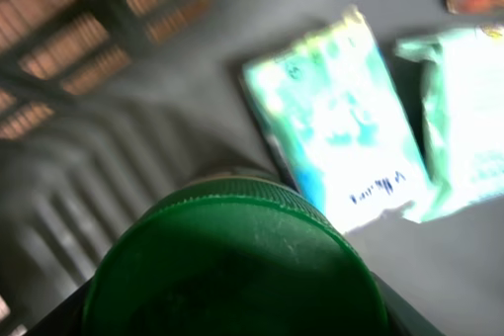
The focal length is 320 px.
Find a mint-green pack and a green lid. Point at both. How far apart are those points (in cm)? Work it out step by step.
Mint-green pack: pixel (481, 58), depth ≈ 11.9 cm
Green lid: pixel (231, 276), depth ≈ 6.4 cm
Difference across the image ≈ 11.5 cm
Depth difference = 11.9 - 6.4 = 5.5 cm
Total distance = √(difference across the image² + depth difference²) = √(11.5² + 5.5²) = 12.7 cm
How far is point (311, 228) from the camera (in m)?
0.062
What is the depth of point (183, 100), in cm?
14.6
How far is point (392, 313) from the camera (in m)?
0.064
